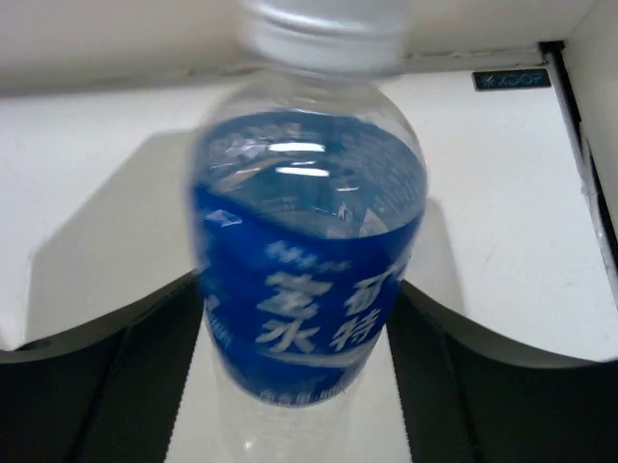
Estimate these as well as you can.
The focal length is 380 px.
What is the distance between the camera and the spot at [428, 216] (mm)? 485 mm
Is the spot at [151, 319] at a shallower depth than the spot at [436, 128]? Yes
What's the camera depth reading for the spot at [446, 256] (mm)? 470 mm
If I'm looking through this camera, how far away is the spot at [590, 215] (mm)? 479 mm
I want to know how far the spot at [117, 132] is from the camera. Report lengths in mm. 533 mm
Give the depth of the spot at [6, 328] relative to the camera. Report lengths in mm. 462 mm
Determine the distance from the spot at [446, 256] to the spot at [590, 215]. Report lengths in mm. 196 mm
